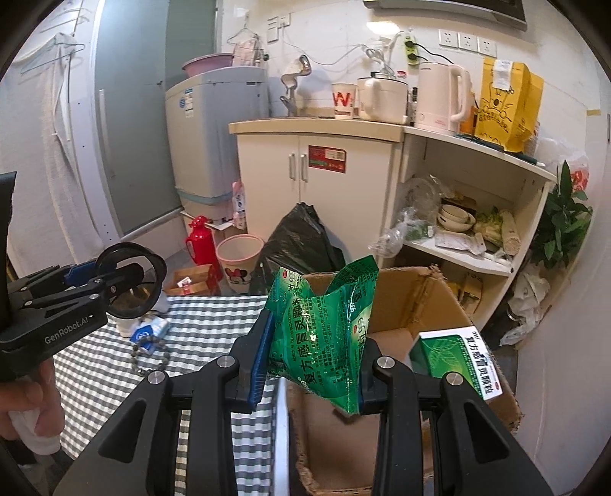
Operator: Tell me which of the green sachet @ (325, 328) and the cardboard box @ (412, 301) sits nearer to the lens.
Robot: The green sachet
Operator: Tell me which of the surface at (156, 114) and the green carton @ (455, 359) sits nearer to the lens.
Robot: The green carton @ (455, 359)
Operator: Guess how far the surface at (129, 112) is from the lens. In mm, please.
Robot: Approximately 857 mm
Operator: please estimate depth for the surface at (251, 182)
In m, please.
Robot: Approximately 1.010 m
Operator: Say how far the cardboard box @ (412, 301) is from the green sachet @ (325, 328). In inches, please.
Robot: Approximately 12.8 in
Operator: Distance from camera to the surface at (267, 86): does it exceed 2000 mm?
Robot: No
